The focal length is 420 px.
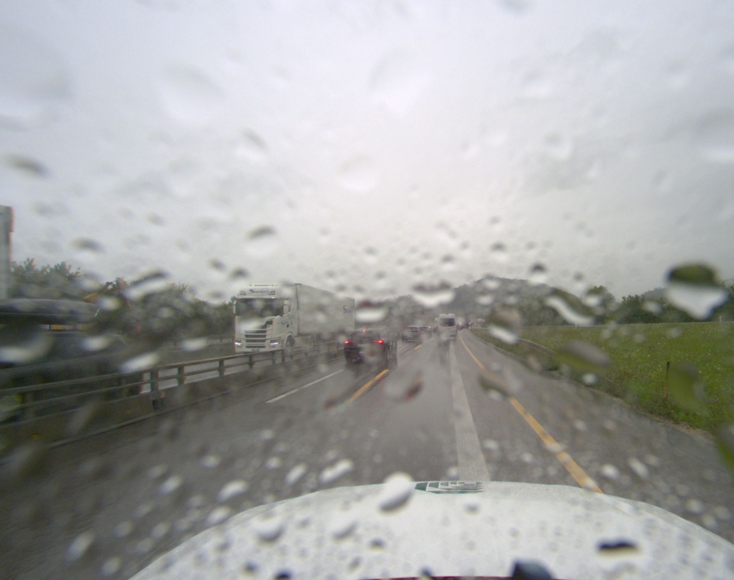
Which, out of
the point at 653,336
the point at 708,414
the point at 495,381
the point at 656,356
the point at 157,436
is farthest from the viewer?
the point at 653,336

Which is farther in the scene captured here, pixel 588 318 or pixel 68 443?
pixel 588 318

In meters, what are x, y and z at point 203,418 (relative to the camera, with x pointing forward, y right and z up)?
(8.87, -3.13, -2.56)

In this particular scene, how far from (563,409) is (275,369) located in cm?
900

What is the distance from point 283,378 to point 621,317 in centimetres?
6180

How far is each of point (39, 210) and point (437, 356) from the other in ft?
109

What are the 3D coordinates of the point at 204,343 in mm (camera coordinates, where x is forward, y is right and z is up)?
(9216, -3184, -1106)

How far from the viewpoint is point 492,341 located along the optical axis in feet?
110

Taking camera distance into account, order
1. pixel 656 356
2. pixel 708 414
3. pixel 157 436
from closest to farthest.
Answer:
1. pixel 708 414
2. pixel 157 436
3. pixel 656 356

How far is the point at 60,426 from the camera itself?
20.9 ft

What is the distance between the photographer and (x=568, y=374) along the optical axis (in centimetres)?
1118

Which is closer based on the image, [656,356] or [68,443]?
[68,443]

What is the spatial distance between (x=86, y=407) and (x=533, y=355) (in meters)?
15.0

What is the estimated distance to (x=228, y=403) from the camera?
33.7 ft

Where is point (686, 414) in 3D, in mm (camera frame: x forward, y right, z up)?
(5701, 5091, -1948)

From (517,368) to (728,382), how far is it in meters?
5.91

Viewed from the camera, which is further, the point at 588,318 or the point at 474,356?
the point at 588,318

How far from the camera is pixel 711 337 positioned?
63.7 ft

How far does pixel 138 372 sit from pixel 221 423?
283 cm

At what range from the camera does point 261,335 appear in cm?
2385

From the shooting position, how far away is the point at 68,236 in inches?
437

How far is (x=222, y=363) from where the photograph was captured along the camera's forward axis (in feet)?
34.4

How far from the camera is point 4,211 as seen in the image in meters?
10.0
